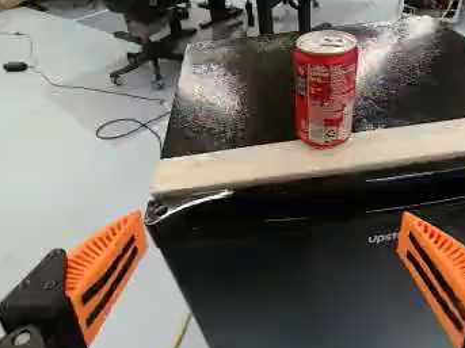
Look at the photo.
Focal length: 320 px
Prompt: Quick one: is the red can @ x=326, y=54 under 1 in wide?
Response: No.

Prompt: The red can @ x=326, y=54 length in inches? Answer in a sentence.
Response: My estimate is 4.4 in.

